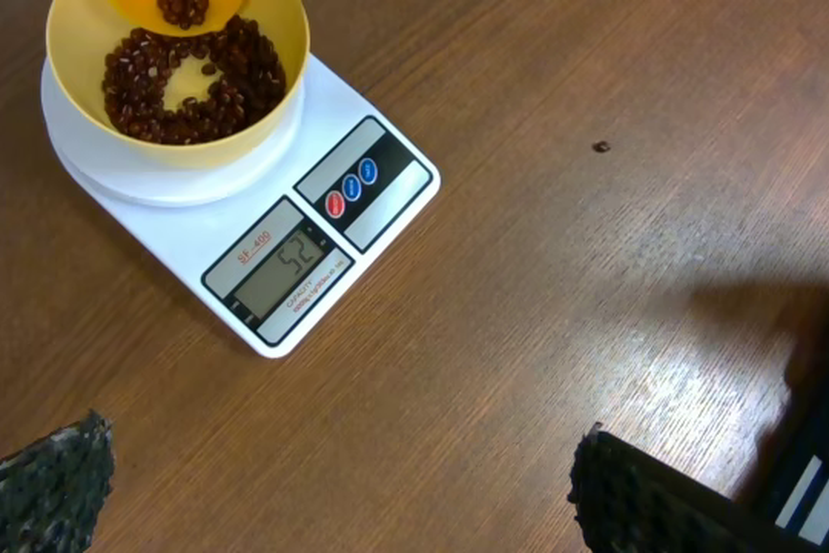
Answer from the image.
What vertical jog, in the gripper's frame, puts the fingertips in line with the bowl near 89,28? Roughly is fine. Don't use digits. -> up: eight centimetres
